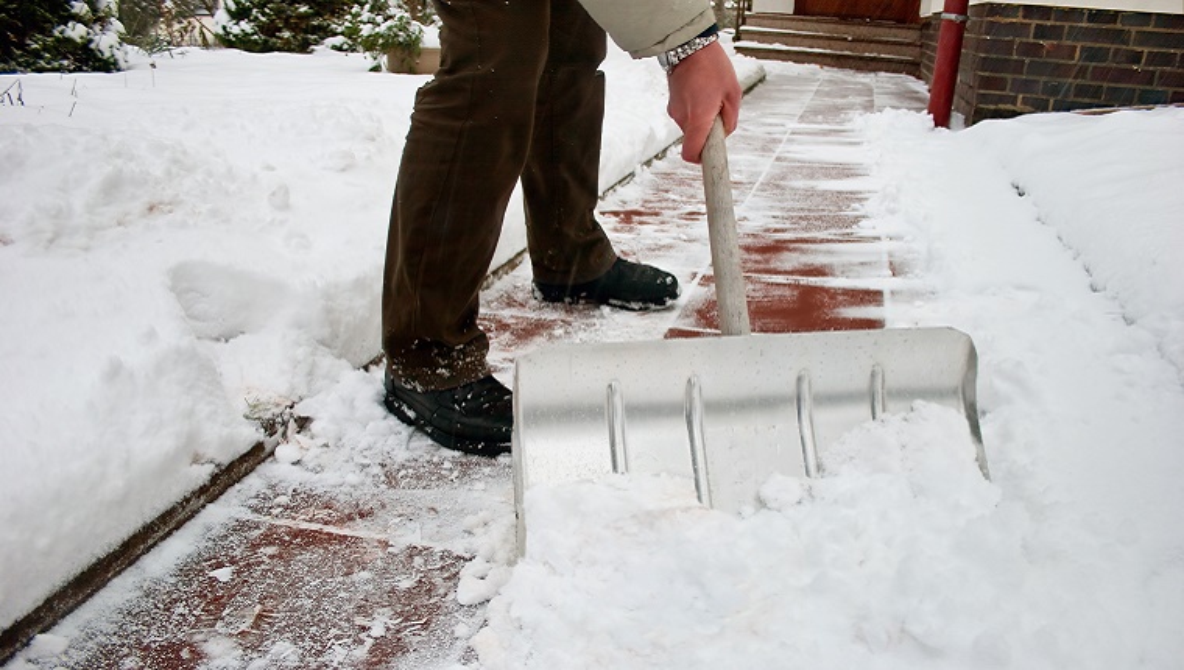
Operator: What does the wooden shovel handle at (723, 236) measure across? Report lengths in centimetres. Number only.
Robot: 3.6
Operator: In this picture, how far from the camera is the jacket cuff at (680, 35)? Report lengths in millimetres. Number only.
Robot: 1371
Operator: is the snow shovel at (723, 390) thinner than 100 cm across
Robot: yep
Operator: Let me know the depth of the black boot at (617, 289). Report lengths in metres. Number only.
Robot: 2.041
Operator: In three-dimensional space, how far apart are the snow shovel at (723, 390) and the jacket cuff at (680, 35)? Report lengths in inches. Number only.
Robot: 16.8
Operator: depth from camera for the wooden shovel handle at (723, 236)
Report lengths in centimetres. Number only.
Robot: 145.4
